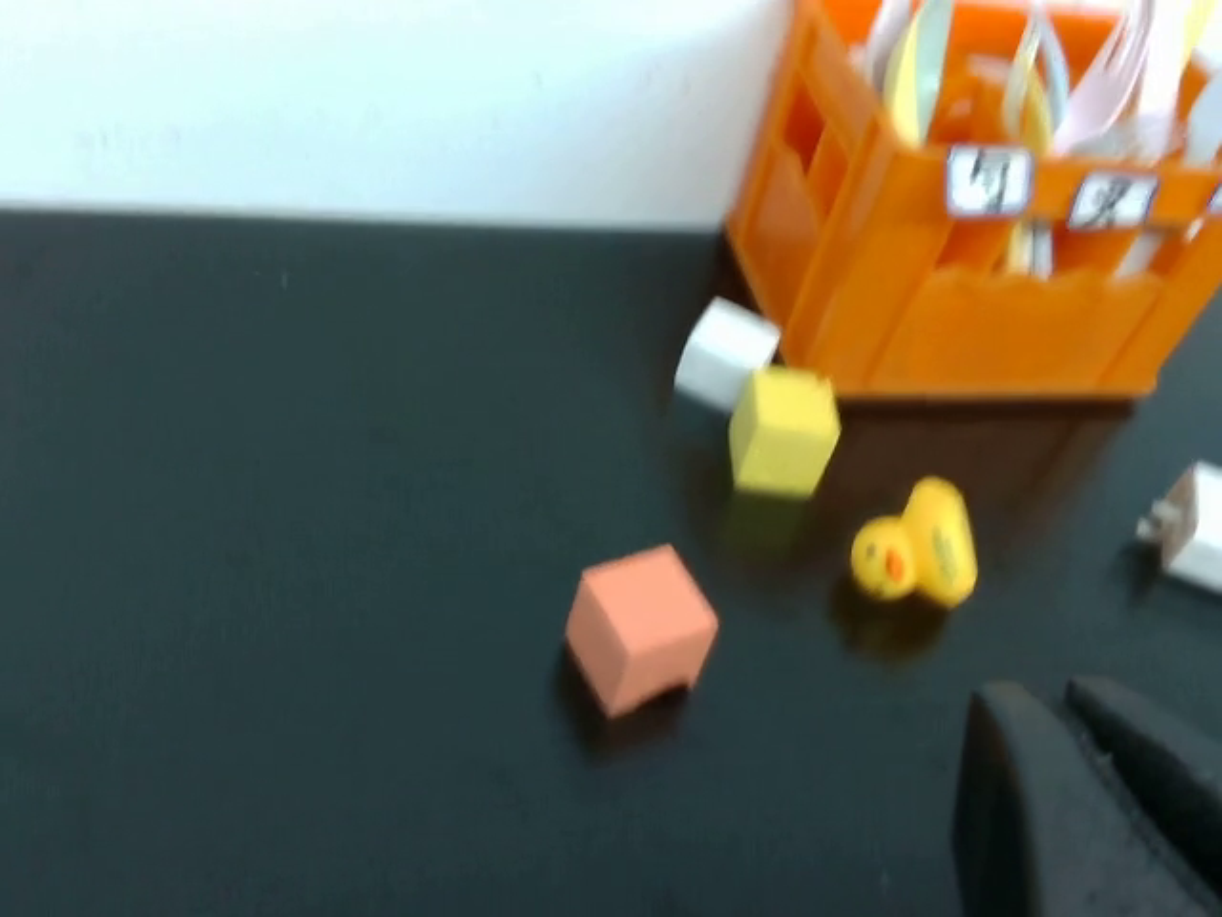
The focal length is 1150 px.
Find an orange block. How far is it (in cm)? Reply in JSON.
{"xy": [642, 621], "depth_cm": 40.8}
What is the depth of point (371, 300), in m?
0.562
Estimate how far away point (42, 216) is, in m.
0.556
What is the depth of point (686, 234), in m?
0.663
